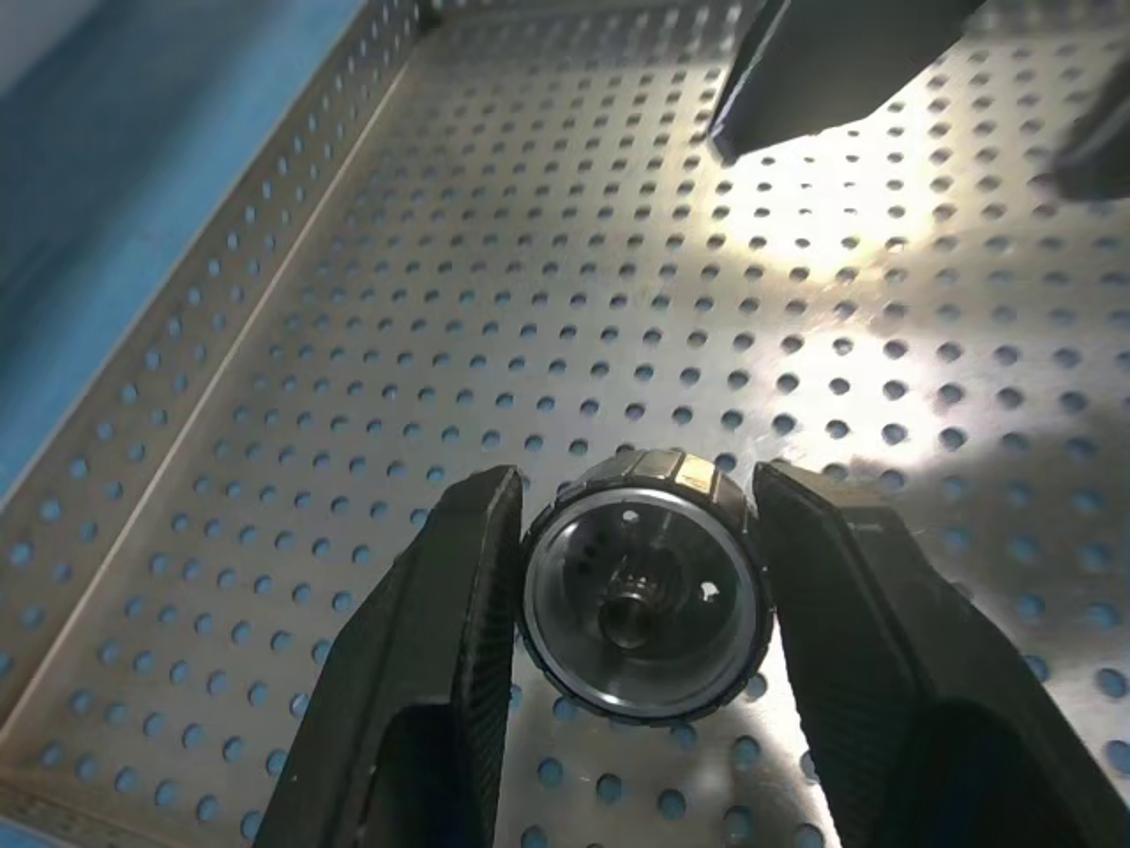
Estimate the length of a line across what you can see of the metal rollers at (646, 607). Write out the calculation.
Actual size ≈ 3.9 cm
Endpoints: (646, 451), (646, 723)
Size in pixels = 723 − 451 = 272 px
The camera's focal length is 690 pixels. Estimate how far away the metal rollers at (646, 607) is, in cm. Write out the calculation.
Depth = focal length × actual size / size in pixels = 690 × 3.9 / 272 = 9.9 cm
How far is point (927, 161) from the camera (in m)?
0.238
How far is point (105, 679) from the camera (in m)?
0.213
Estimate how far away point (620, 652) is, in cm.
9.9
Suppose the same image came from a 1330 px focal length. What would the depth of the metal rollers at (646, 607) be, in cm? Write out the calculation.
Depth = focal length × actual size / size in pixels = 1330 × 3.9 / 272 = 19.1 cm
